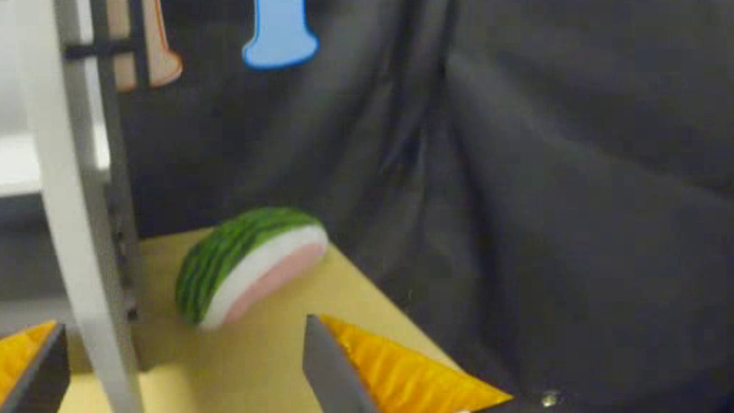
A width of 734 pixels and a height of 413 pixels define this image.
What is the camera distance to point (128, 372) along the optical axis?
191 millimetres

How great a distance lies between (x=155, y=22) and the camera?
0.598 metres

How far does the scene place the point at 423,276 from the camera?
3.638 feet

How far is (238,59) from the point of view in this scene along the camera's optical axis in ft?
2.309

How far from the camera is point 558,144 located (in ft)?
2.616

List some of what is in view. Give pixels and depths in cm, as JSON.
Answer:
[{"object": "watermelon slice", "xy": [248, 266], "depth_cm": 58.3}, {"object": "black cloth wall", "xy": [549, 115], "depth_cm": 79.5}]

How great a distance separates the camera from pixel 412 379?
0.121m

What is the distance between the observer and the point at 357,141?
888 mm

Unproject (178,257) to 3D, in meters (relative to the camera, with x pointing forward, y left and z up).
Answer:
(0.727, 0.313, -0.104)

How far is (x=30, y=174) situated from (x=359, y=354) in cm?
36.6

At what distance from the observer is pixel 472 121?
890mm

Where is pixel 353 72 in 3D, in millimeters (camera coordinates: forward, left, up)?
(808, 16, 272)

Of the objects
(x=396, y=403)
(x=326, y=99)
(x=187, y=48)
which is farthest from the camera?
(x=326, y=99)

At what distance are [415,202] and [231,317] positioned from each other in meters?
0.549

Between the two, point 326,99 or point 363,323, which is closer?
point 363,323

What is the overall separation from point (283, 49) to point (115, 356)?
68.3cm

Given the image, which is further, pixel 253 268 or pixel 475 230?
pixel 475 230

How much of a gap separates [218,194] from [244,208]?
0.059 metres
